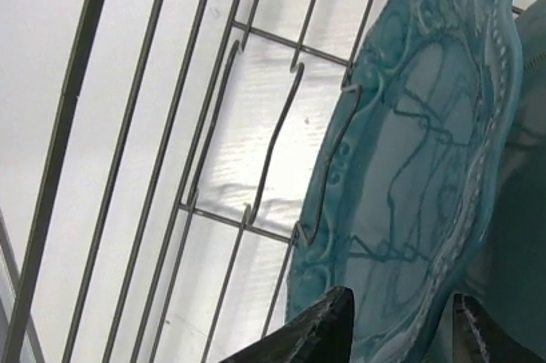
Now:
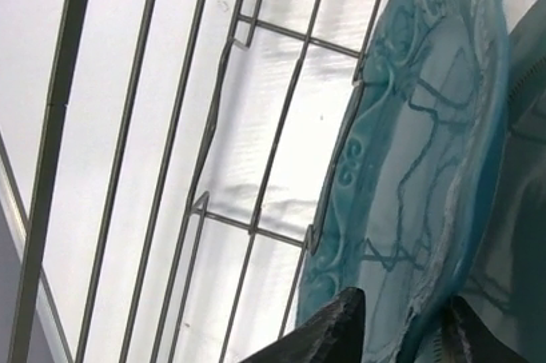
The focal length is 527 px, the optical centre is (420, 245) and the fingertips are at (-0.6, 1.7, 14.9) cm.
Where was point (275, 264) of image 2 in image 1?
[258, 261]
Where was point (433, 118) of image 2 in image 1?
[424, 123]
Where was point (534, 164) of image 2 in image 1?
[506, 168]
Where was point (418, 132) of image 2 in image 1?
[404, 137]
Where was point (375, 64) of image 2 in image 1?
[366, 72]
